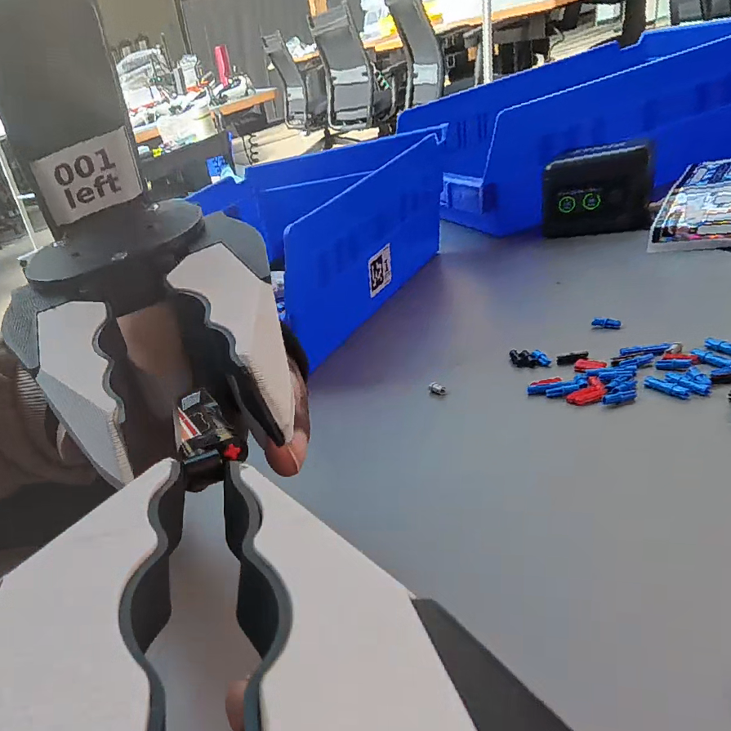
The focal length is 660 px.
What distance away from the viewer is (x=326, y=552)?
3.99 inches

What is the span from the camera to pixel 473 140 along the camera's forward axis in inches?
33.94

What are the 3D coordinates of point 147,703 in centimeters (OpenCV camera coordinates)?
(-2.5, 3.9, 6.6)

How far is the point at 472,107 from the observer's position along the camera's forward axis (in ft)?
2.78

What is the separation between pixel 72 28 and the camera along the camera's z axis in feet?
0.76

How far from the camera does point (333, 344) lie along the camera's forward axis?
20.13 inches

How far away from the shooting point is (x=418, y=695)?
7.5 cm

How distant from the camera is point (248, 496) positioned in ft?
0.38

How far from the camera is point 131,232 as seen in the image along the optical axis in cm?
26.0

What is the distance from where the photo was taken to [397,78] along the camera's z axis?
4.83 metres
